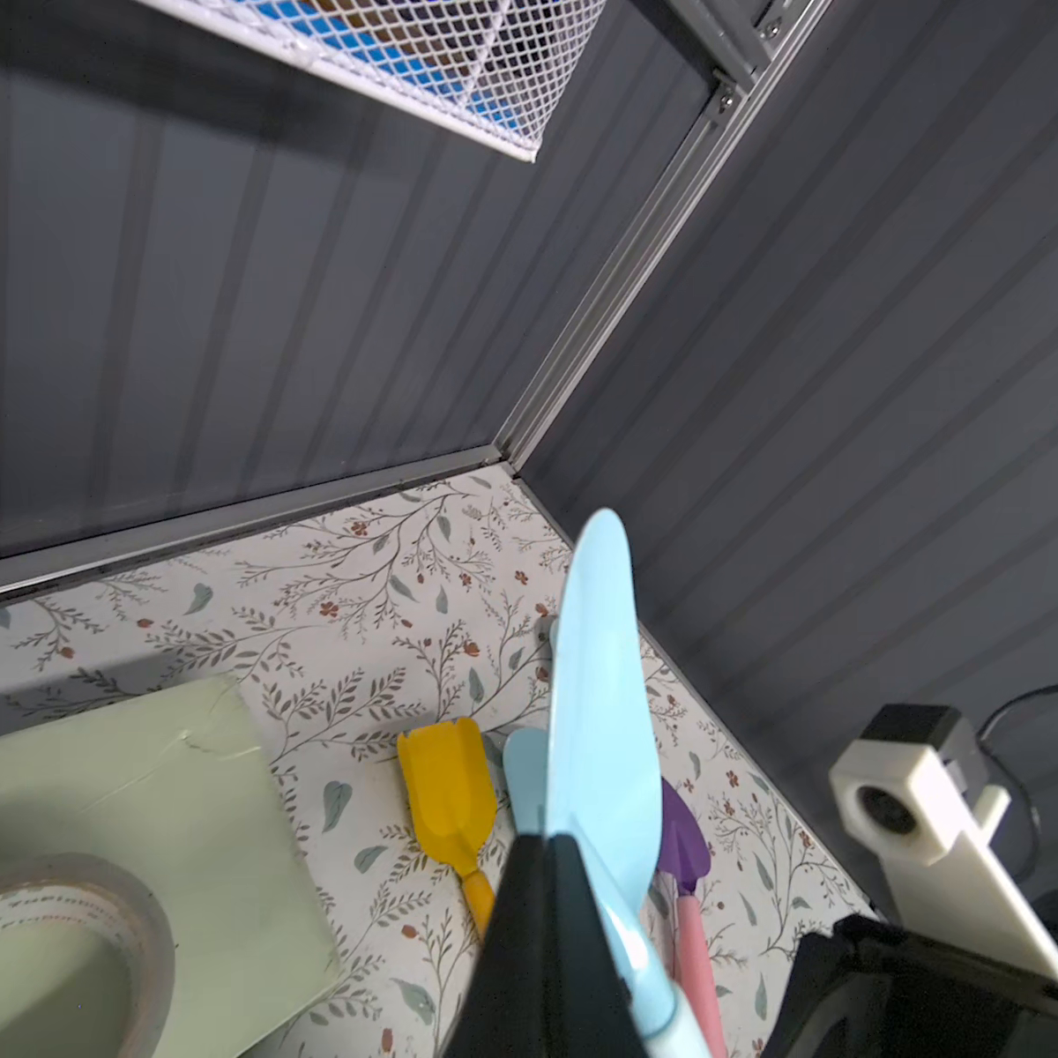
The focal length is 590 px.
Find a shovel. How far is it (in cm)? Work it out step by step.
Position in the image: (450, 787)
Edges: (417, 838), (493, 822)
Apparent size = √((493 - 417)² + (838 - 822)²) = 78 px
Real size ≈ 5.5 cm
Depth = focal length · real size / apparent size = 590 · 5.5 / 78 = 41.6 cm
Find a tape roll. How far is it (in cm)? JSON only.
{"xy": [74, 887], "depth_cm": 23.7}
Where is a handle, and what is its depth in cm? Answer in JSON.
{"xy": [473, 879], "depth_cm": 39.5}
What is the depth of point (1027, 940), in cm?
18.9
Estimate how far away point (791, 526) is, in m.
0.63
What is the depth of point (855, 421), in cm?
57.4
